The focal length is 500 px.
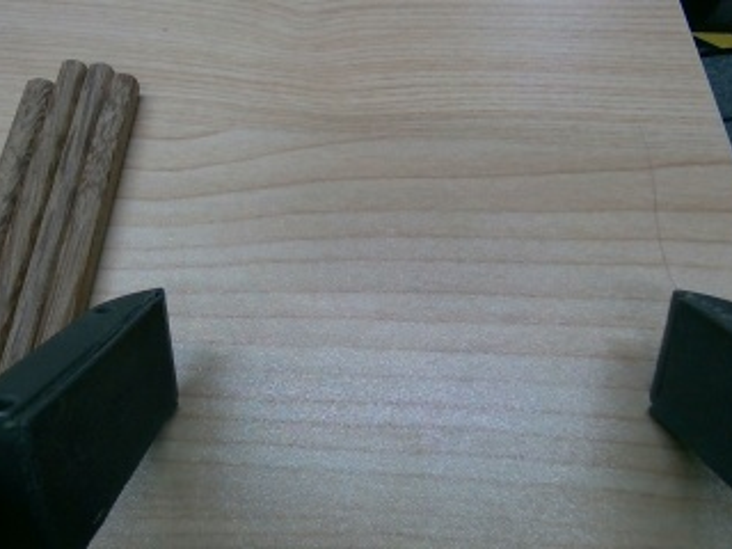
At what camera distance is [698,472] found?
90mm

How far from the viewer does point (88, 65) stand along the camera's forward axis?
0.138 metres

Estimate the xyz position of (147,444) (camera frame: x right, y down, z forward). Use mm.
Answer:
(-34, 26, 77)

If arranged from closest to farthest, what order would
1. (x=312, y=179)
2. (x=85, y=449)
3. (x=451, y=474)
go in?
(x=85, y=449), (x=451, y=474), (x=312, y=179)

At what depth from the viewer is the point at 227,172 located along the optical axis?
0.121 m

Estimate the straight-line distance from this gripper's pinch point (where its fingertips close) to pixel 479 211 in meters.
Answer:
0.027

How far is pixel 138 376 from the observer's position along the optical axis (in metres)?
0.074

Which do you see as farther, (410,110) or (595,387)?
(410,110)

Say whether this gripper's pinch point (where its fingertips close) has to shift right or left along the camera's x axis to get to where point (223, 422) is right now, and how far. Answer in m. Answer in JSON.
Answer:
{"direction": "left", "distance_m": 0.036}

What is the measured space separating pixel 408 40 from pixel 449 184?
5.2 centimetres

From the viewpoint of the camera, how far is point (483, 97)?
0.132 m

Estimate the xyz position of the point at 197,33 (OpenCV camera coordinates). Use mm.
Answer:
(-49, -71, 144)

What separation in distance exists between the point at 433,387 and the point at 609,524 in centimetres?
3.8

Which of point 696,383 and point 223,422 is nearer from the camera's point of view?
point 696,383

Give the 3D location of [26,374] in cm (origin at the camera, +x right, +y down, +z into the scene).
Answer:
(-4.1, 1.2, 6.0)

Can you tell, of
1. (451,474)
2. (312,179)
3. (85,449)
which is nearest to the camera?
(85,449)

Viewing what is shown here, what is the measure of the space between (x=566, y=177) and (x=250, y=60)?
0.091 meters

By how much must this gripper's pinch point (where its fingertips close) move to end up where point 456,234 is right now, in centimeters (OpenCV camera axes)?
(1.2, -1.5, 0.1)

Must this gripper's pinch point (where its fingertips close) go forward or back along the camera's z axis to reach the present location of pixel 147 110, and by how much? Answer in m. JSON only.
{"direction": "forward", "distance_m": 0.018}

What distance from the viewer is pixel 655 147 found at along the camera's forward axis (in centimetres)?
12.4

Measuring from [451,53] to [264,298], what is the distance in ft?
0.289

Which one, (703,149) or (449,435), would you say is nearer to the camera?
(449,435)

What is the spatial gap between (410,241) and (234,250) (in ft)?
0.130

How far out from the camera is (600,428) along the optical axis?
0.094 m

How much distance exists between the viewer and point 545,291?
0.106 metres

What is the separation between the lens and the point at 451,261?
11.0 cm

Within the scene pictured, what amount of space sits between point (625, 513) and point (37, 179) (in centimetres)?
13.9
